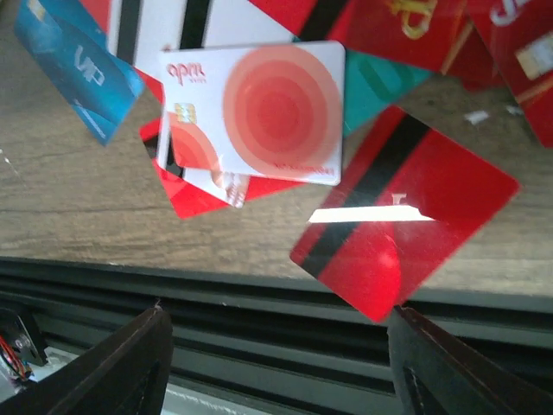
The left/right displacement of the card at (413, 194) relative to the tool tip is five centimetres to the right.
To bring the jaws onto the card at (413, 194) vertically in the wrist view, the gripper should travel two centimetres up.
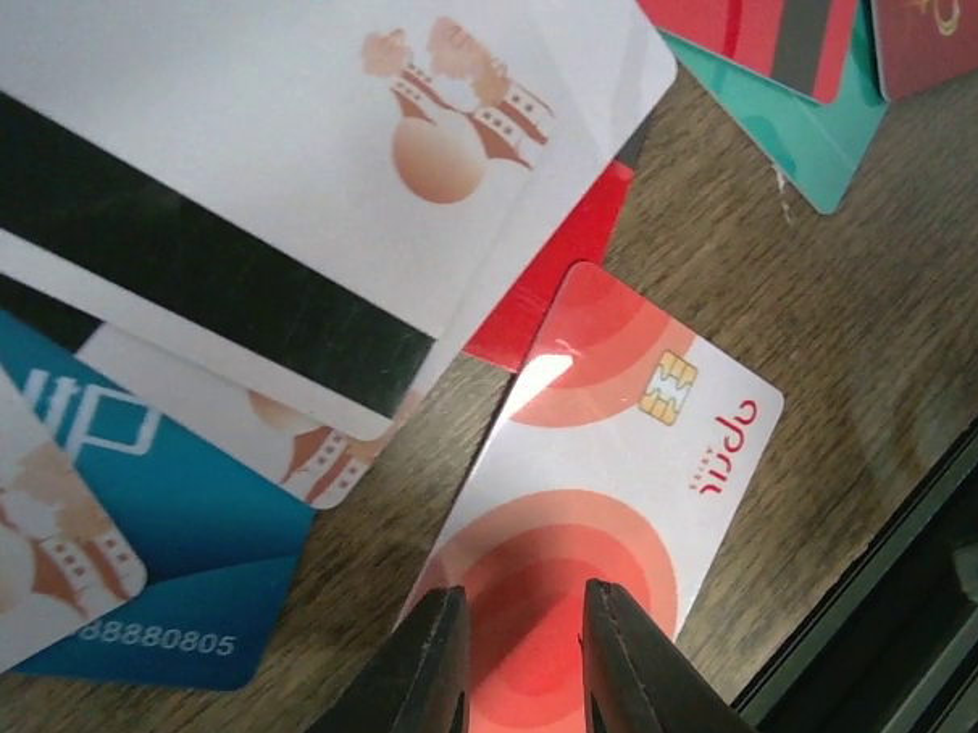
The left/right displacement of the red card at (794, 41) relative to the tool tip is five centimetres to the right.
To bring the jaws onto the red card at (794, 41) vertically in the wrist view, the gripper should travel eight centimetres up.
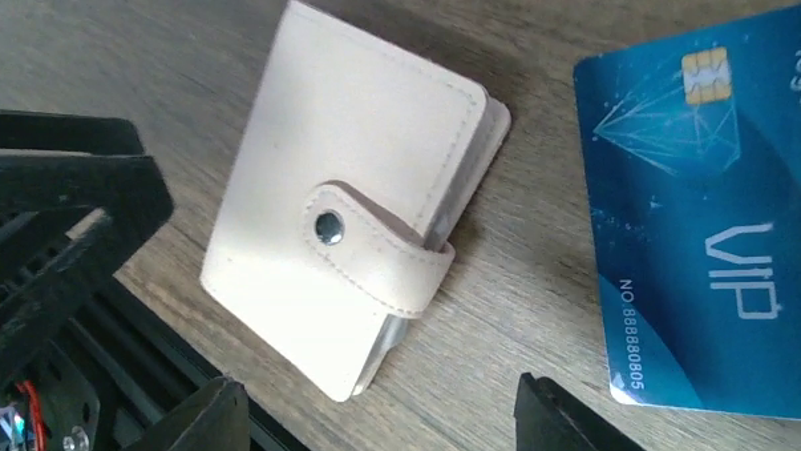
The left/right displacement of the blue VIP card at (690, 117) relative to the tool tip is seven centimetres to the right.
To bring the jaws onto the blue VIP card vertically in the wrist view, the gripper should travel four centimetres up.
